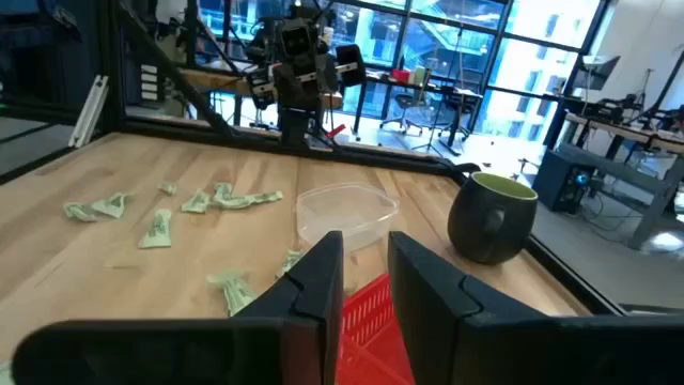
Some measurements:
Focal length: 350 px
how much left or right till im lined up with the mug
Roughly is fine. Laterally, the mug lies away from the gripper tips by 0.17 meters to the right.
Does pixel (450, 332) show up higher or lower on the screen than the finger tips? Pixel (450, 332) is lower in the shot.
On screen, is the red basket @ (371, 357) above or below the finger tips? The red basket @ (371, 357) appears below the finger tips in the picture.
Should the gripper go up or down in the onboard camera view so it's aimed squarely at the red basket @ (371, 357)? Judging by the wrist camera, the tool tip reaches alignment with the red basket by moving down.
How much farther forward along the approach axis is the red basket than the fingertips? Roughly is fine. The remaining forward travel before the fingers are even with the red basket is 0.08 meters.
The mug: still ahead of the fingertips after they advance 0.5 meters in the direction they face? no
